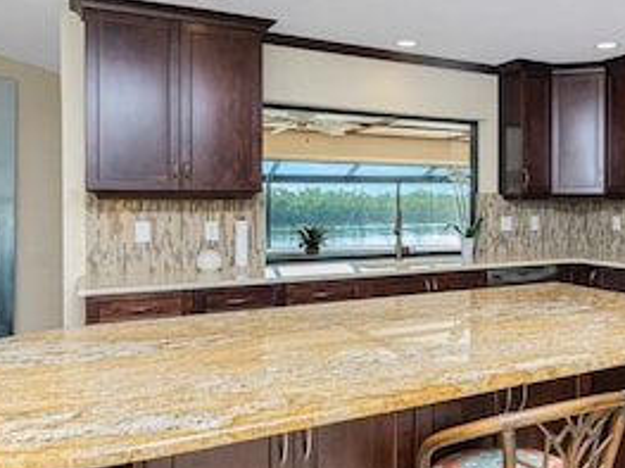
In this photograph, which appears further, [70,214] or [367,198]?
[367,198]

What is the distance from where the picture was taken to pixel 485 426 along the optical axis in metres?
1.37

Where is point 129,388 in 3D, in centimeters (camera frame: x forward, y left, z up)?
(155, 37, -32)

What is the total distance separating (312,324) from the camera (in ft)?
7.13

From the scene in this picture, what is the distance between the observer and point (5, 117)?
6.13 meters

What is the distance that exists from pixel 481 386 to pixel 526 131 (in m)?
3.79

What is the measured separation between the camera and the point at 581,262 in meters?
4.61

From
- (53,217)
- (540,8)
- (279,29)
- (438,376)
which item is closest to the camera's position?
(438,376)

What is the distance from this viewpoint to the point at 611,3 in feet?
10.7

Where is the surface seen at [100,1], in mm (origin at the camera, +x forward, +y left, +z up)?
(3689, 1056, 1231)

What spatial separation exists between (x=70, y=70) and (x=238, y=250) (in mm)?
1366

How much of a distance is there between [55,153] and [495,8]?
170 inches

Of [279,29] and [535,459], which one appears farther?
[279,29]

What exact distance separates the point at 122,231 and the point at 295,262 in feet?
3.83

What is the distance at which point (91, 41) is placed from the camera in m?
3.72

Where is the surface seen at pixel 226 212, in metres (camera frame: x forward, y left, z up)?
(4.34, 0.49, 0.15)

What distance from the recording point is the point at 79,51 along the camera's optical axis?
3867 millimetres

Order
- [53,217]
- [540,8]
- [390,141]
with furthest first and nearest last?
[53,217] → [390,141] → [540,8]

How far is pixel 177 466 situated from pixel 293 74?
10.7ft

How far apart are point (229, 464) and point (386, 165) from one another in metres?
3.61

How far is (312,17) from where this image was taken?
3878 mm

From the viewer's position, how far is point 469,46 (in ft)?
14.5

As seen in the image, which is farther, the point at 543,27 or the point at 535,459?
the point at 543,27
